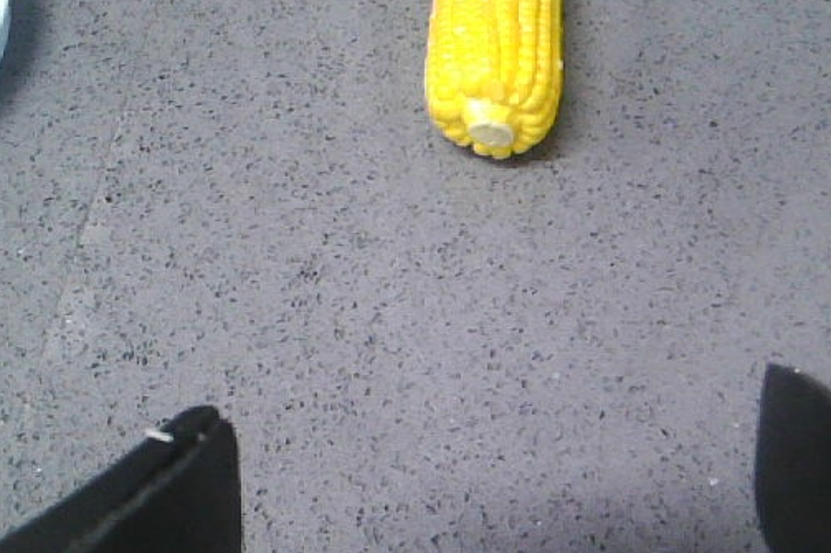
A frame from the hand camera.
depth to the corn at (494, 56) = 28.5 cm
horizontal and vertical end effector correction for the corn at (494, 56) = 0.2 cm left and 3.0 cm up
